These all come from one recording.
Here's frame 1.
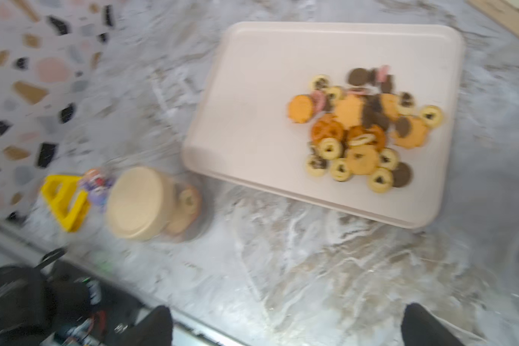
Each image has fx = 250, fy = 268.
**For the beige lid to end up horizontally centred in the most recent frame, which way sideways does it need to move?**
Right

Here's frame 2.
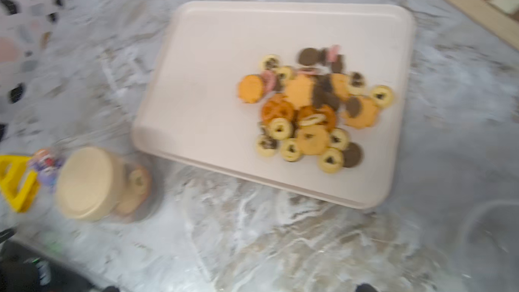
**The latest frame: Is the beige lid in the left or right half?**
Left

